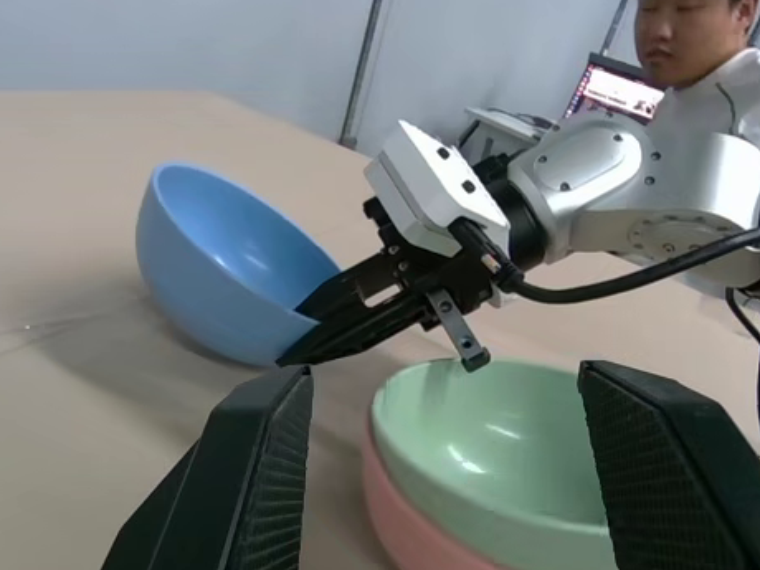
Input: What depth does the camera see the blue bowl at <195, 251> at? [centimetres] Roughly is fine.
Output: 29 centimetres.
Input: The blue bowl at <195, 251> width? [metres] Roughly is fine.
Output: 0.10 metres.
